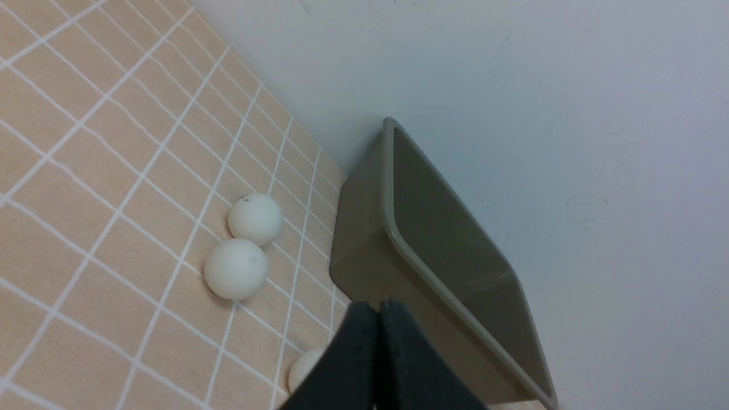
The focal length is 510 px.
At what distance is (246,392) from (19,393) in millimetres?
130

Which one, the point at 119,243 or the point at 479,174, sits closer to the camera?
the point at 119,243

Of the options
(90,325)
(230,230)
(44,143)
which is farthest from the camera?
(230,230)

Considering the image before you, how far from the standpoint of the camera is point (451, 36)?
531mm

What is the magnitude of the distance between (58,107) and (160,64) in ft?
0.404

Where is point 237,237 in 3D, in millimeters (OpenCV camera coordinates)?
(-94, 19, 373)

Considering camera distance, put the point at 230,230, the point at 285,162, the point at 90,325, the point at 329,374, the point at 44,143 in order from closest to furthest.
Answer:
the point at 329,374, the point at 90,325, the point at 44,143, the point at 230,230, the point at 285,162

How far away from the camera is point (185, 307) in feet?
1.022

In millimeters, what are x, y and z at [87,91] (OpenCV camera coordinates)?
(-180, -78, 334)

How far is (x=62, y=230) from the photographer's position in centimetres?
26.9

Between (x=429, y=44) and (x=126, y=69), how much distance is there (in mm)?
297

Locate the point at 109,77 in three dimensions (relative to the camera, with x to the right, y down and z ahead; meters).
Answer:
(-0.178, -0.093, 0.357)

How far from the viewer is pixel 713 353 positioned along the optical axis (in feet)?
2.624

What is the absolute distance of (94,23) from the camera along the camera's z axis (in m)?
0.373

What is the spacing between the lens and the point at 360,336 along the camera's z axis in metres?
0.096

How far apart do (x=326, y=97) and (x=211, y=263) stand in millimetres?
304

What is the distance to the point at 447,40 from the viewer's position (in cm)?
53.3

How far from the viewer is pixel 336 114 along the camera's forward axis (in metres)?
0.588

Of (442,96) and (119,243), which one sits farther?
(442,96)

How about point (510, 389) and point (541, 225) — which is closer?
point (510, 389)

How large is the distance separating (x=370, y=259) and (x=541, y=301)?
16.22 inches

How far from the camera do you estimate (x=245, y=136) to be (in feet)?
1.533

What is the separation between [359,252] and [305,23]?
0.250 m
